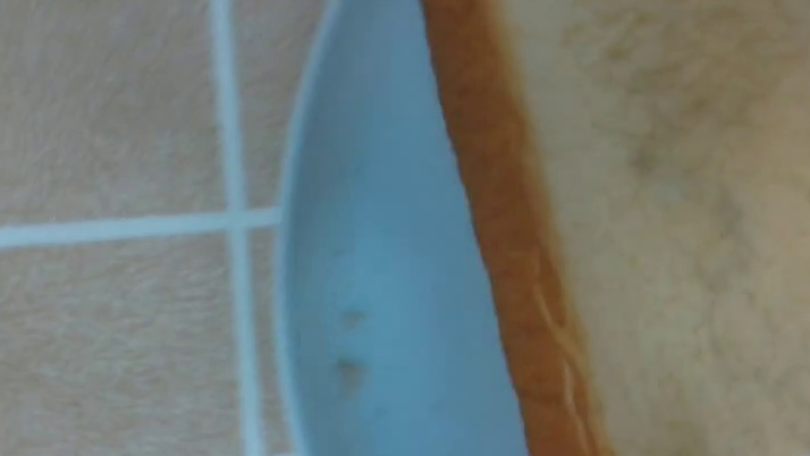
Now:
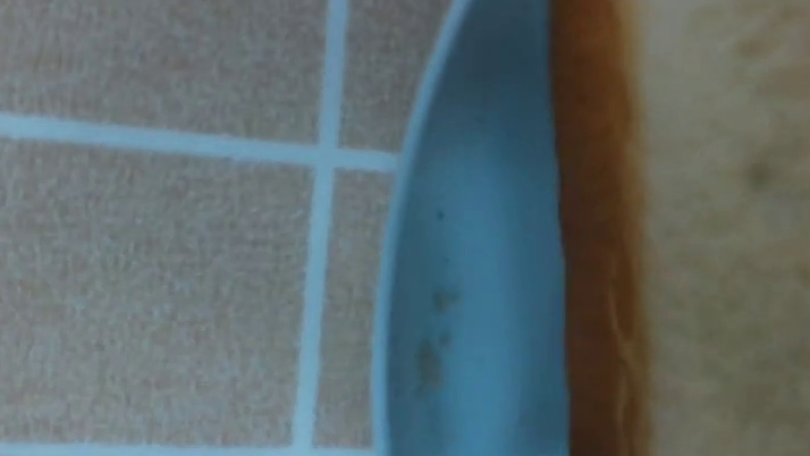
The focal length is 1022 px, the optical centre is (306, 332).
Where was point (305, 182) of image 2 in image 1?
[223, 243]
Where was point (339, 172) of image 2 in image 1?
[250, 231]
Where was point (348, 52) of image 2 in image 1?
[240, 135]
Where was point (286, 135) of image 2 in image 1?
[200, 209]
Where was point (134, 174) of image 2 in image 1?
[81, 261]
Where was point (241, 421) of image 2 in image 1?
[200, 445]
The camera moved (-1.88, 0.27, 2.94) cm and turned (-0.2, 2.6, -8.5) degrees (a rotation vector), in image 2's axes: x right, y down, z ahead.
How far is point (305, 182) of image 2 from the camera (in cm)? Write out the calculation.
In image 1: (223, 243)
Lens distortion: small
Corrected for the turn = (223, 243) rotated by (0.2, -2.6, 8.5) degrees = (191, 224)
Disparity in x = 191 − 305 = -114 px
Pixels from centre = 191 − 306 = -115 px
Depth = (focal length × move right − pixels from centre × move ahead) ÷ disparity = (1022 × (-1.88) − (-115) × 2.94) ÷ (-114) = (-1921.36 − (-338.1)) ÷ (-114) = -1583.26 ÷ (-114) = 13.9 cm
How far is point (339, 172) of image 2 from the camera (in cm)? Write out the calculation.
In image 1: (250, 231)
Lens distortion: small
Corrected for the turn = (250, 231) rotated by (0.2, -2.6, 8.5) degrees = (219, 216)
Disparity in x = 219 − 339 = -120 px
Pixels from centre = 219 − 306 = -87 px
Depth = (focal length × move right − pixels from centre × move ahead) ÷ disparity = (1022 × (-1.88) − (-87) × 2.94) ÷ (-120) = (-1921.36 − (-255.78)) ÷ (-120) = -1665.58 ÷ (-120) = 13.9 cm
